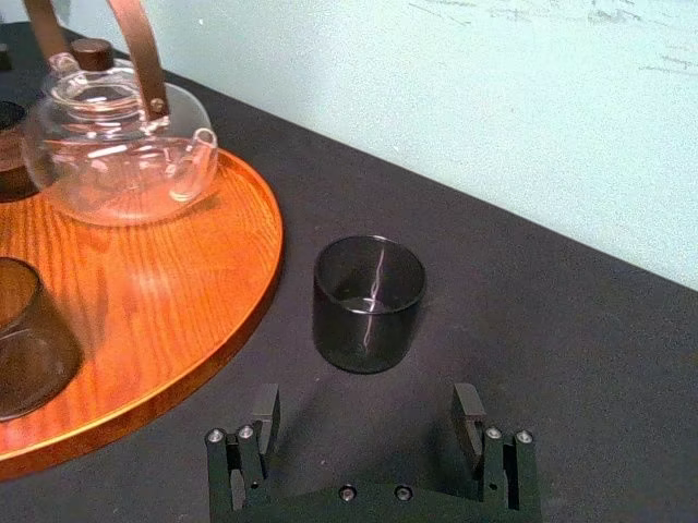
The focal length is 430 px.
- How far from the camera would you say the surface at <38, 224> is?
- About 34.2 centimeters.
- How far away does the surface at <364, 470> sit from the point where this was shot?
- About 22.1 centimeters.
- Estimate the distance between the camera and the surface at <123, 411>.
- About 21.5 centimeters.
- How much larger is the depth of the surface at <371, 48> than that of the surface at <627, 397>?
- About 13.8 centimeters.
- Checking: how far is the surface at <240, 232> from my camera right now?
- About 34.8 centimeters.
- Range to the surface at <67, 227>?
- About 34.2 centimeters.
